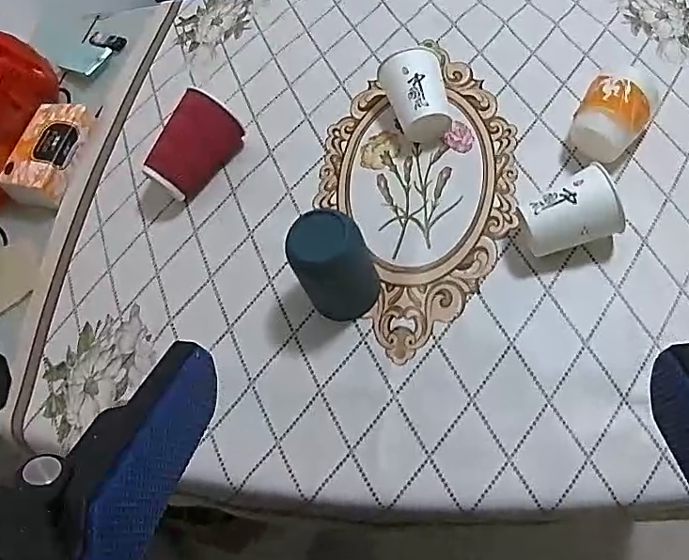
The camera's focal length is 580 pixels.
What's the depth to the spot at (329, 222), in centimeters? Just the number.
48.2
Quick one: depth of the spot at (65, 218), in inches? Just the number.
26.9
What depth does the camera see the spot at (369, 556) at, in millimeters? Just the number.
1093
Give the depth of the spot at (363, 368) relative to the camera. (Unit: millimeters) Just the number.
531
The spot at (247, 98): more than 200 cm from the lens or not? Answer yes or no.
no
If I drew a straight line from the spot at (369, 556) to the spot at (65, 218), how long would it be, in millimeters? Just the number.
852
